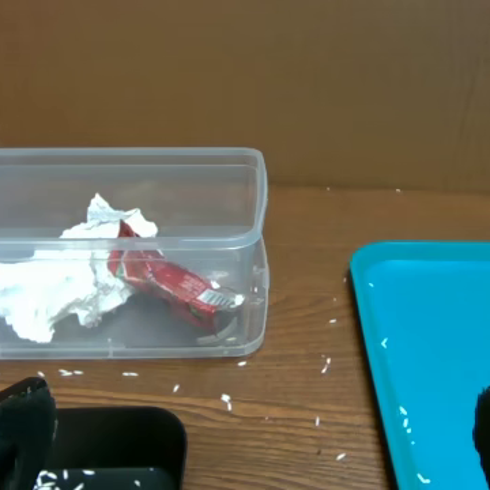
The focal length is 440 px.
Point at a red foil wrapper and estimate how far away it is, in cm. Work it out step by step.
Location: (206, 305)
Endpoints: (112, 254), (232, 317)
Span in the image = sqrt((232 - 112)^2 + (317 - 254)^2) = 136 px
Actual span: about 9.6 cm
Distance from the camera = focal length * actual span / span in the image = 440 * 9.6 / 136 = 31.1 cm
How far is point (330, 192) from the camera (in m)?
0.607
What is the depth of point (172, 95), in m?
0.582
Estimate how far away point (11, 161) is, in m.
0.433
